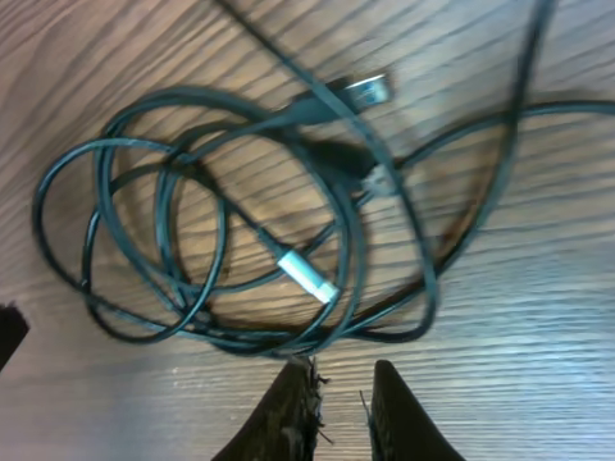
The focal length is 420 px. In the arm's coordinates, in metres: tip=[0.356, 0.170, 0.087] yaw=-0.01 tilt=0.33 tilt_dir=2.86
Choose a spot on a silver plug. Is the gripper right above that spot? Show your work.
Silver plug: at (309, 274)
Going straight down, the gripper lands at: (420, 242)
Error right in the picture ≈ -0.051 m
Error up in the picture ≈ -0.022 m
Picture right, in the arm's axes = (cos(yaw), sin(yaw)) = (cos(-0.01), sin(-0.01)) = (1.000, -0.010)
Picture up, in the arm's axes = (-sin(yaw), cos(yaw)) = (0.010, 1.000)
Move = error right × picture right + error up × picture up = -0.051 × (1.000, -0.010) + (-0.022) × (0.010, 1.000) = (-0.051, -0.021) m
Target = tip + move = (0.356, 0.170) + (-0.051, -0.021) = (0.305, 0.149) m
Distance to move = √((-0.051)² + (-0.021)²) = 0.055 m
Lined up (within 0.02 m)? 0.055 ≥ 0.02, so no
